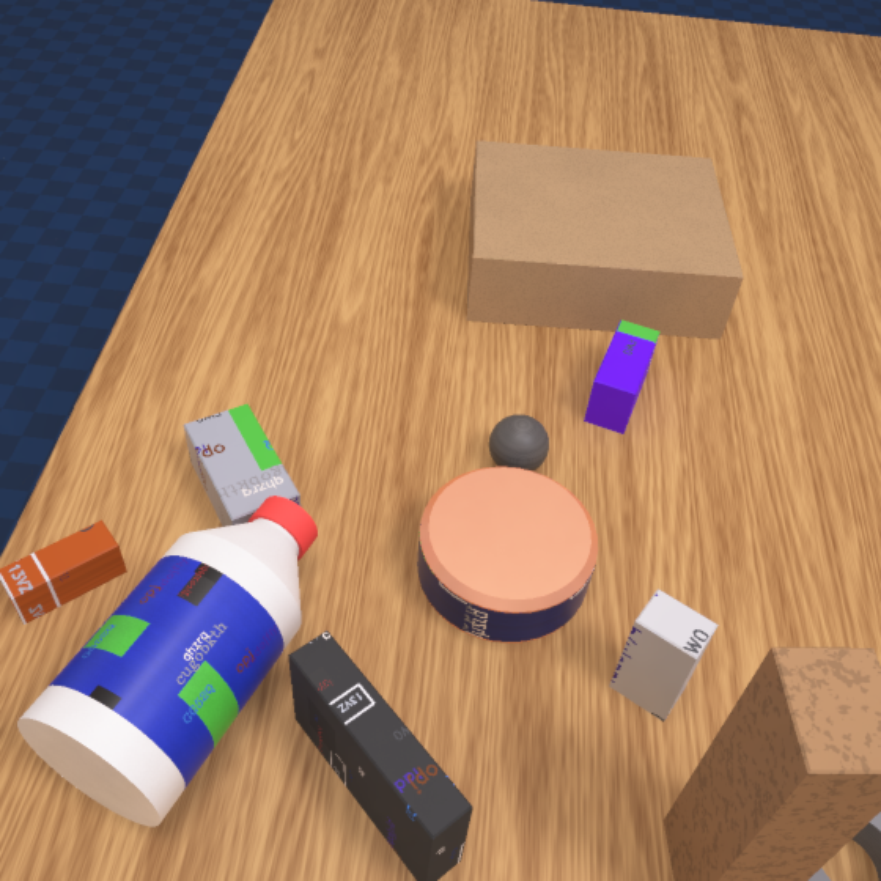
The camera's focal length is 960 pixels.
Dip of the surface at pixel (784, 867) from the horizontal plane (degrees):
90
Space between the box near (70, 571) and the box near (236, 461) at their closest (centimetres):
5.0
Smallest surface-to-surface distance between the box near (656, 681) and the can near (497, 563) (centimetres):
3.1
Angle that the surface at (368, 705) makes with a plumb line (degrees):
90
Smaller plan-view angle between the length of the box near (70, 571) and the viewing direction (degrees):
49
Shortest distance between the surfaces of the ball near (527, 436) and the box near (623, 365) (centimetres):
3.7
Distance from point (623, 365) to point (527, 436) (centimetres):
7.8
